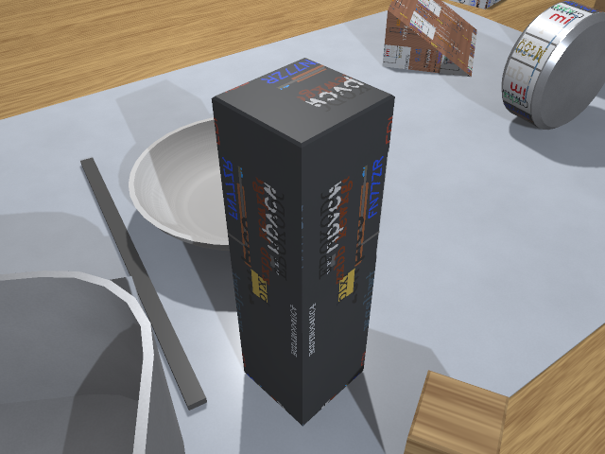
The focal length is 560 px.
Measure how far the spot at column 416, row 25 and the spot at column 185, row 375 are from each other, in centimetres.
37 cm
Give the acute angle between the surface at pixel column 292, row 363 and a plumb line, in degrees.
0 degrees
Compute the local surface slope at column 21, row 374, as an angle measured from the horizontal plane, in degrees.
90 degrees
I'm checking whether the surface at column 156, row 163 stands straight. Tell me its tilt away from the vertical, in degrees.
37 degrees
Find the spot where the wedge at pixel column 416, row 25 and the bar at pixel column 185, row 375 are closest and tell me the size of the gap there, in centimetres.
26 cm
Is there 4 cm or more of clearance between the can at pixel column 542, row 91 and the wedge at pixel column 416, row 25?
yes
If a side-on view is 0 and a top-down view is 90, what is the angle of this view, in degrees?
41 degrees
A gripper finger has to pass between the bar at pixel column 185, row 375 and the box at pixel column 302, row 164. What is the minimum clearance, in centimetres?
2 cm
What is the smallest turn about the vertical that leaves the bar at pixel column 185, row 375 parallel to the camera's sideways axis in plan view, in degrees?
61 degrees
